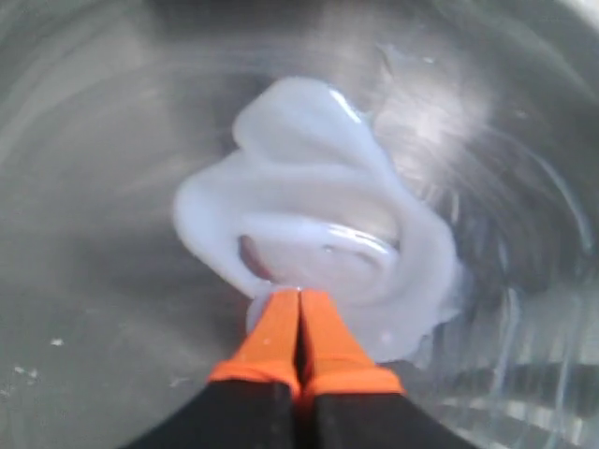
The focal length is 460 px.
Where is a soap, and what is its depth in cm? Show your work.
Position in the image: (309, 206)
Opposite edges: (233, 129), (410, 358)
Apparent span = √((410 − 233)² + (358 − 129)²) = 289 px
True span ≈ 7.9 cm
Depth = focal length × true span / apparent span = 460 × 7.9 / 289 = 12.6 cm
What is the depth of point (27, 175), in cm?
10.9
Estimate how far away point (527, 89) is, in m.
0.112
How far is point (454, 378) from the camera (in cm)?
13.2
